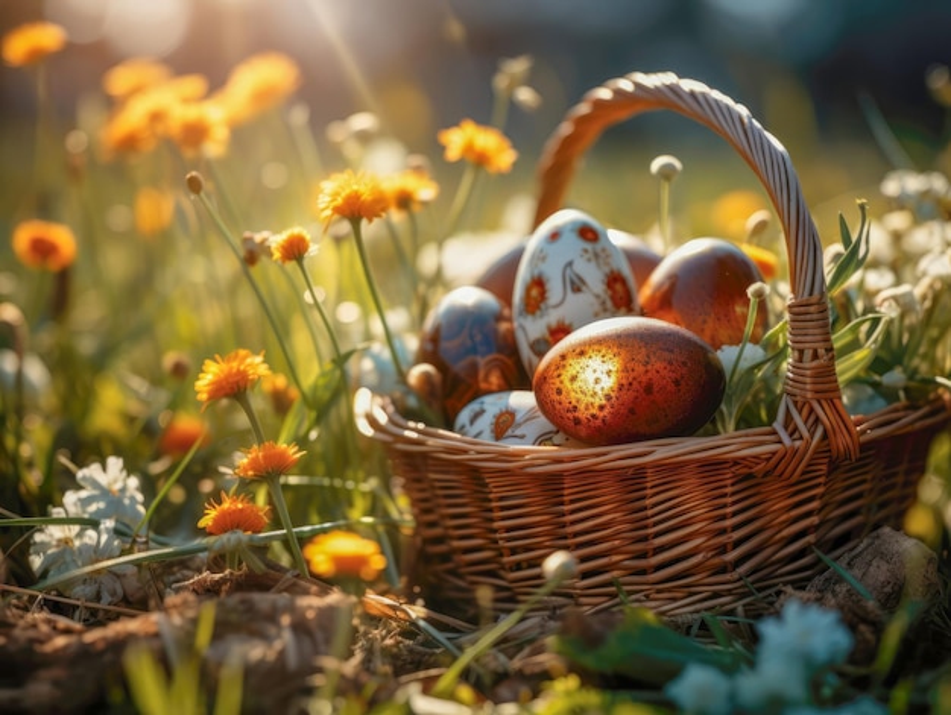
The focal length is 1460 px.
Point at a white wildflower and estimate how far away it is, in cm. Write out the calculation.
Location: (78, 556)
Endpoints: (37, 530), (122, 586)
Span in pixels = sqrt((122 - 37)**2 + (586 - 530)**2) = 102 px
Actual span ~ 3.1 cm
Depth = focal length * actual span / span in pixels = 1460 * 3.1 / 102 = 44.4 cm
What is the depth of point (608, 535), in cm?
42.6
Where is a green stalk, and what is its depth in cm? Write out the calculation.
Location: (255, 292)
Endpoints: (202, 192), (312, 406)
Span in pixels = sqrt((312 - 202)**2 + (406 - 192)**2) = 241 px
Actual span ~ 7.7 cm
Depth = focal length * actual span / span in pixels = 1460 * 7.7 / 241 = 46.6 cm
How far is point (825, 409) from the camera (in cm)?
41.1
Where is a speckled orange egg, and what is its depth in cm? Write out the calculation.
Location: (629, 381)
Endpoints: (532, 386), (725, 377)
Span in pixels = sqrt((725 - 532)**2 + (386 - 377)**2) = 193 px
Actual span ~ 5.7 cm
Depth = focal length * actual span / span in pixels = 1460 * 5.7 / 193 = 43.1 cm
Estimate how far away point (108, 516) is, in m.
0.451
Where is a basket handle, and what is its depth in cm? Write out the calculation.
Location: (796, 222)
Endpoints: (623, 79), (857, 453)
Span in pixels = sqrt((857 - 623)**2 + (453 - 79)**2) = 441 px
Actual span ~ 12.6 cm
Depth = focal length * actual span / span in pixels = 1460 * 12.6 / 441 = 41.7 cm
